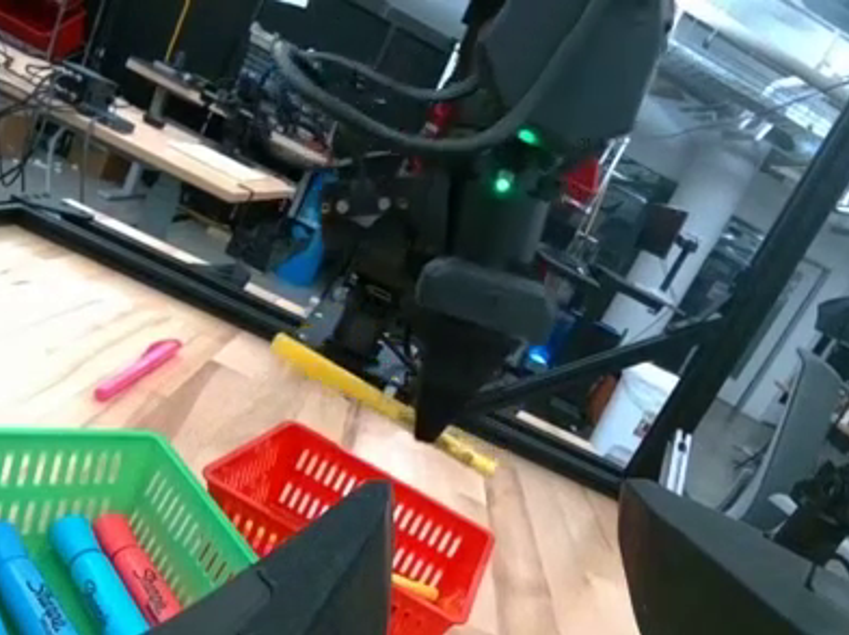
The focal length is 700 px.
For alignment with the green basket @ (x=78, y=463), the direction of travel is left.
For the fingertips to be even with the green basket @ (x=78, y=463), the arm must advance 20 centimeters.
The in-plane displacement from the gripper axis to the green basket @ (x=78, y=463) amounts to 19 centimeters left and 9 centimeters down.
